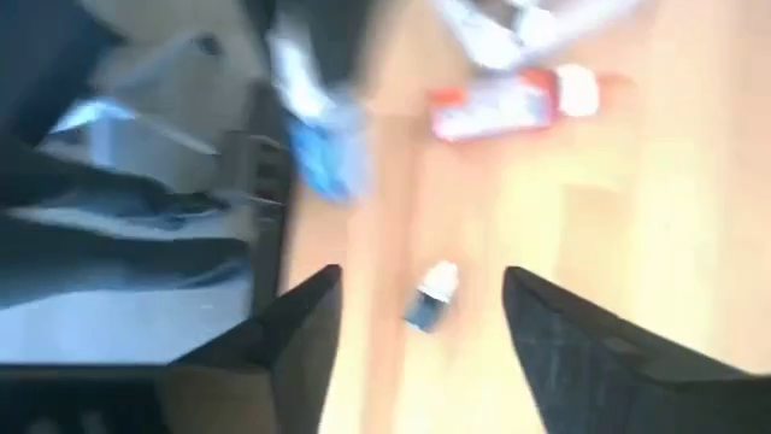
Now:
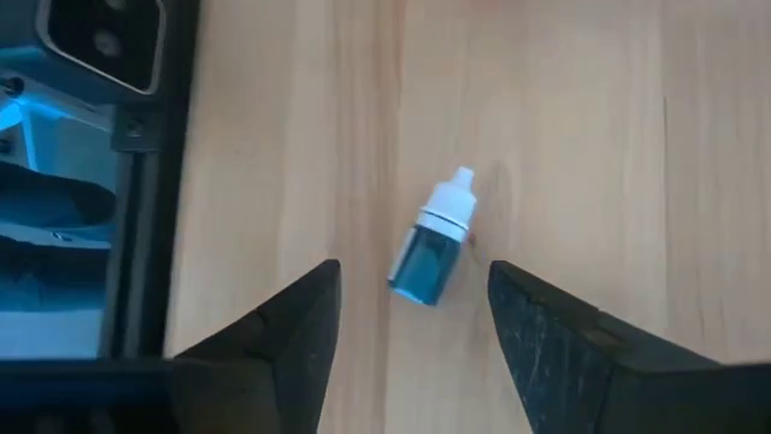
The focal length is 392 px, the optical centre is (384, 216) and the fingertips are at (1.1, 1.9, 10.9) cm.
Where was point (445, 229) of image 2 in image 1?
[437, 296]
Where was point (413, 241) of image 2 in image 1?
[418, 299]
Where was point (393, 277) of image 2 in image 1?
[407, 318]
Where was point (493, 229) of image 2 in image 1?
[466, 298]
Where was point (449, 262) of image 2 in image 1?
[440, 313]
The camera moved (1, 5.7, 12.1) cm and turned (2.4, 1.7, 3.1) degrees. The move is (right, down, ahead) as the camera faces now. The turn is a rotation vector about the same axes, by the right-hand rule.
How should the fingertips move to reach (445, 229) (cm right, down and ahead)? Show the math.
Match in image 1: (437, 296)
Lens distortion: small
Corrected for the turn = (437, 296) rotated by (-2.4, -1.7, -3.1) degrees = (430, 310)
Disparity in y = 310 - 229 = 81 px
Pixels from centre = 310 - 216 = 94 px
Depth = (focal length * move down - pixels from centre * move ahead) / disparity = (392 * 5.7 - 94 * 12.1) / 81 = (2234.4 - 1137.4) / 81 = 1097 / 81 = 13.5 cm
Right of the camera = (x - centre x) * depth / focal length = (445 - 384) * 13.5 / 392 = 2.1 cm
Down from the camera = (y - centre y) * depth / focal length = (229 - 216) * 13.5 / 392 = 0.4 cm
From the fingertips = (right, down, depth) - fingertips = (2.1, 0.4, 13.5) - (1.1, 1.9, 10.9) = (1.0, -1.5, 2.6) cm
If I closed now, would that point be between the fingertips? no
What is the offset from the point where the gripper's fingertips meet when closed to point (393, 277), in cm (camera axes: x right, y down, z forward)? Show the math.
Match in image 1: (407, 318)
Lens distortion: small
Corrected for the turn = (407, 318) rotated by (-2.4, -1.7, -3.1) degrees = (402, 334)
Disparity in y = 334 - 277 = 57 px
Pixels from centre = 334 - 216 = 118 px
Depth = (focal length * move down - pixels from centre * move ahead) / disparity = (392 * 5.7 - 118 * 12.1) / 57 = (2234.4 - 1427.8) / 57 = 806.6 / 57 = 14.2 cm
Right of the camera = (x - centre x) * depth / focal length = (393 - 384) * 14.2 / 392 = 0.3 cm
Down from the camera = (y - centre y) * depth / focal length = (277 - 216) * 14.2 / 392 = 2.2 cm
From the fingertips = (right, down, depth) - fingertips = (0.3, 2.2, 14.2) - (1.1, 1.9, 10.9) = (-0.8, 0.3, 3.3) cm
If I closed now, would that point be between the fingertips? no
